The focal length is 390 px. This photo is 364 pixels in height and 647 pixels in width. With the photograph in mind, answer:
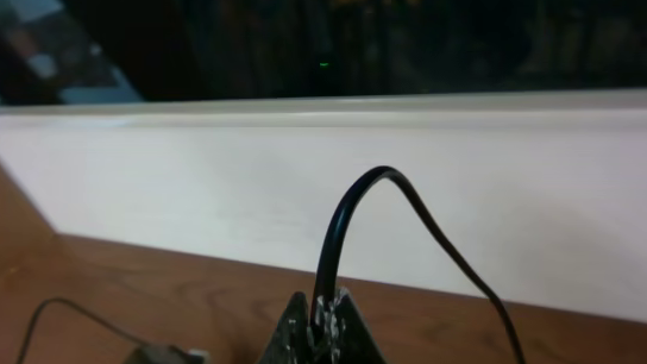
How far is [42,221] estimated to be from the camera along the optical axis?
3.405 feet

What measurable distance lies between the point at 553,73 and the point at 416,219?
0.304 metres

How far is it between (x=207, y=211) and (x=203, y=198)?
0.129 feet

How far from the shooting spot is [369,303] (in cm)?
74.3

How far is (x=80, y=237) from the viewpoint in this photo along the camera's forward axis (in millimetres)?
1081

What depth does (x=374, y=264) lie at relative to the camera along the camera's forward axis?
0.752 metres

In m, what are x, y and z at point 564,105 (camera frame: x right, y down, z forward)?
(0.297, -0.095, 0.483)

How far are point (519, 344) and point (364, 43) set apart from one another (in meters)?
0.561

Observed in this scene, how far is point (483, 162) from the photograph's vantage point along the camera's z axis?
1.786 feet

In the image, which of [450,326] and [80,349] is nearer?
[450,326]

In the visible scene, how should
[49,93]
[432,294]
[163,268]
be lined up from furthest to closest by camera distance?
1. [49,93]
2. [163,268]
3. [432,294]

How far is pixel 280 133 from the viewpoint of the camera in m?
0.622

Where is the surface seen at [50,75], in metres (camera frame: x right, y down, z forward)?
(-0.717, -0.280, 0.987)

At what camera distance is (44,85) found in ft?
3.333

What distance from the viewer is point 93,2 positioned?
817 mm

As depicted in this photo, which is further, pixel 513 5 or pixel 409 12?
pixel 409 12

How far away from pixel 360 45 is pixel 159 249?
704 millimetres
